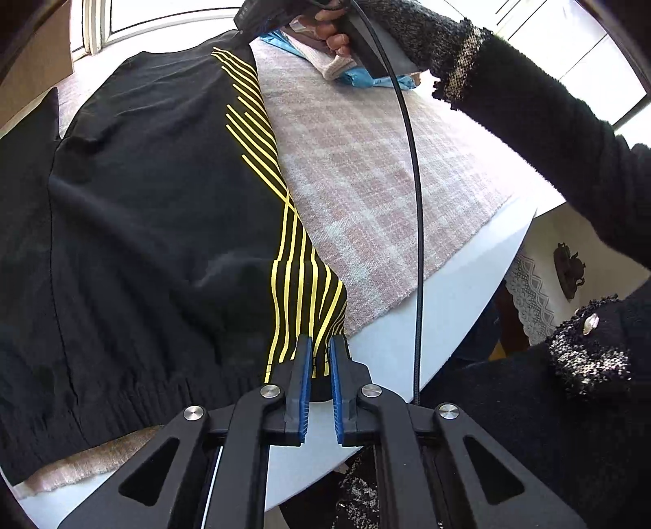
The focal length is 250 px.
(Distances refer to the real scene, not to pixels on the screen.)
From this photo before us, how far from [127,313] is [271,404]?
0.12 meters

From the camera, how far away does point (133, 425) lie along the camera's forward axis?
0.10 metres

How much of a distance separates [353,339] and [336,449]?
77 mm

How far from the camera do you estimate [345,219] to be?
0.19 meters

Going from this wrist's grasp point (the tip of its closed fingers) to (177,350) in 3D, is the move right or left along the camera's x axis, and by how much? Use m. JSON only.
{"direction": "left", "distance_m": 0.088}

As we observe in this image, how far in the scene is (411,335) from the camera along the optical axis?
18.1 centimetres

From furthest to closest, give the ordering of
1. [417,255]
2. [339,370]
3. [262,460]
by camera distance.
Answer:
[417,255], [339,370], [262,460]

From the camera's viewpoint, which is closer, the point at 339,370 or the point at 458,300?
the point at 339,370

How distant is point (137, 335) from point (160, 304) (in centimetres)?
2.5

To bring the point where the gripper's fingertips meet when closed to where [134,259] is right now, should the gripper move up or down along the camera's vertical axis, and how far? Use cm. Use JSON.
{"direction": "up", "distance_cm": 4.5}

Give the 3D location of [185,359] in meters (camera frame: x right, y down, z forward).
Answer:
(-0.083, 0.051, 0.130)

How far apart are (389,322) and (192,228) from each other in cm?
15.5

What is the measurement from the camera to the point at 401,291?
0.19 metres

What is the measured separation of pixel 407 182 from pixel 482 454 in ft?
0.79

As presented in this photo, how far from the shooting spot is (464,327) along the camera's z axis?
20.1 centimetres

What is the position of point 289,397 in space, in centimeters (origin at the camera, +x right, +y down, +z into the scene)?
(-1.1, 4.2, 7.9)

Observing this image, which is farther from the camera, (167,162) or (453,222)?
(453,222)

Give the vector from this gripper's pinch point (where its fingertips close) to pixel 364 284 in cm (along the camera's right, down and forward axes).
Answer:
(3.1, -2.8, 5.0)

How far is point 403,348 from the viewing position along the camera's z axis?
6.90 inches

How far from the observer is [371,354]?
166mm

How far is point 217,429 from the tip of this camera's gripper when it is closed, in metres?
0.08

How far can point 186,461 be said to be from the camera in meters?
0.04

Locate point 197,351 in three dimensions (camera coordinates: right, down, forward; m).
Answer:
(-0.076, 0.046, 0.134)

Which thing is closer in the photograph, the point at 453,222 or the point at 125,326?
the point at 125,326

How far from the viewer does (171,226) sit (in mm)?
144

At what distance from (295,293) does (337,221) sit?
76 mm

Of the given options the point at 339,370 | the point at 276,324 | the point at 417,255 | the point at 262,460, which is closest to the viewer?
the point at 262,460
